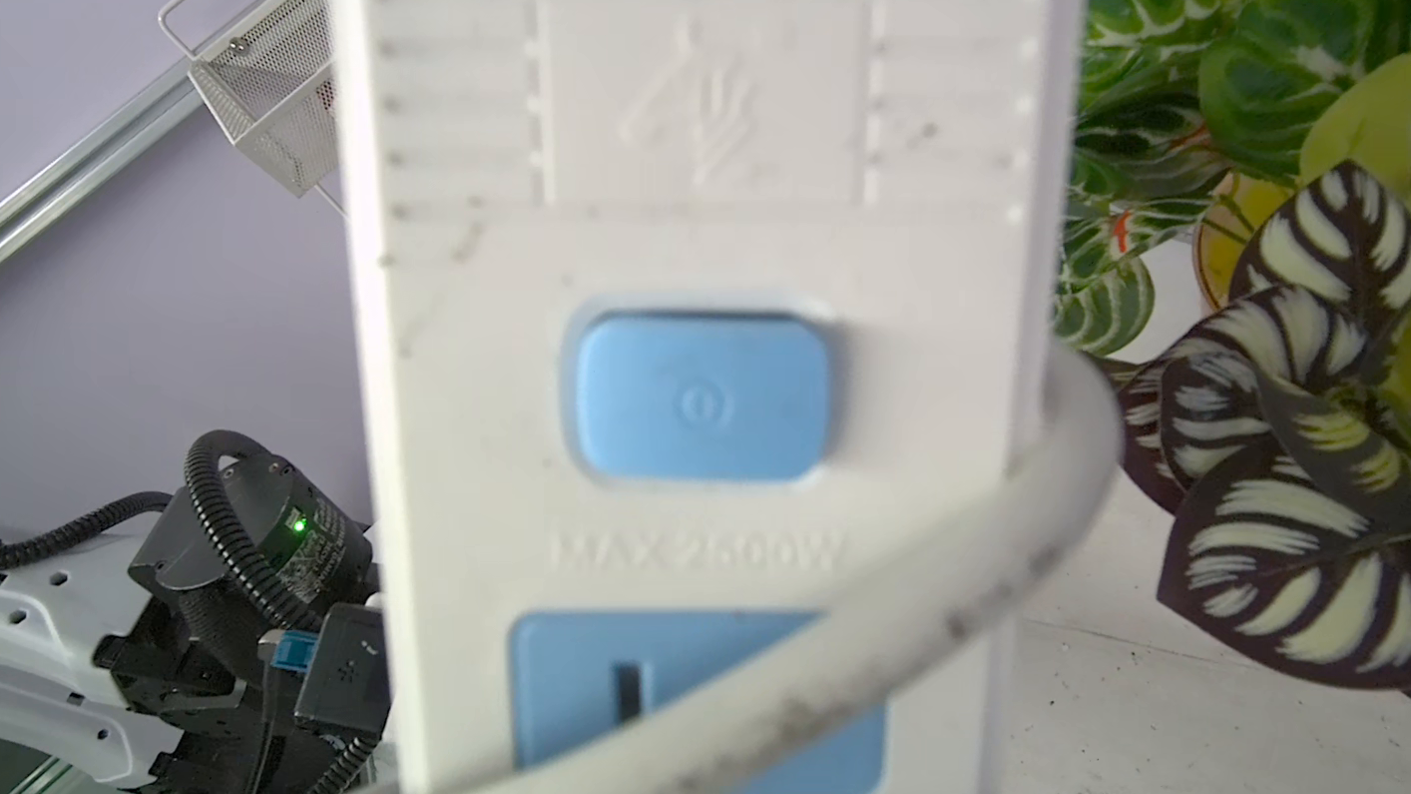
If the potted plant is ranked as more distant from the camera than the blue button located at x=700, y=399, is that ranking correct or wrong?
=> Correct.
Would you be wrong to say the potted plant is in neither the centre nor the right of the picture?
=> Yes.
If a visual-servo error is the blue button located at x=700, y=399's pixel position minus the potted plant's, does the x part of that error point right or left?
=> Left.
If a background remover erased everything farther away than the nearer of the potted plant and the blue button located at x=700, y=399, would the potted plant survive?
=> No.
